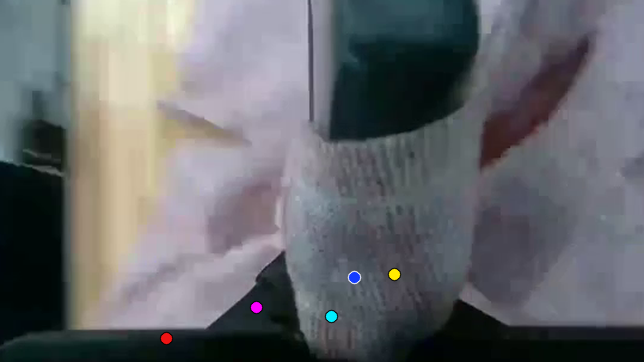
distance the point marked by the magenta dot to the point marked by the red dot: 3.0cm.
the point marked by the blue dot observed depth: 5.7cm.
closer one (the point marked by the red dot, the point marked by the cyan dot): The point marked by the red dot.
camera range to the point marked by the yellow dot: 5.6cm.
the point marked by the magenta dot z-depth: 6.2cm.
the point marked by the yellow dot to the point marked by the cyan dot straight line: 1.2cm.
